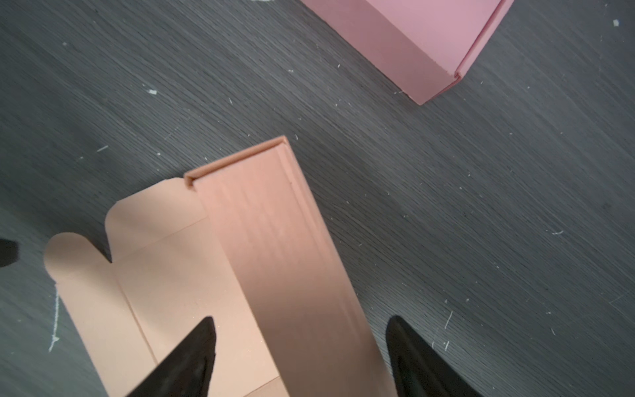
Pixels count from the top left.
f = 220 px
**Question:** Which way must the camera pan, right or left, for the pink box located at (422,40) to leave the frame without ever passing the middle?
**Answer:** Left.

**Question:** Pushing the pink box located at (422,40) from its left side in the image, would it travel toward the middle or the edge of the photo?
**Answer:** The edge.

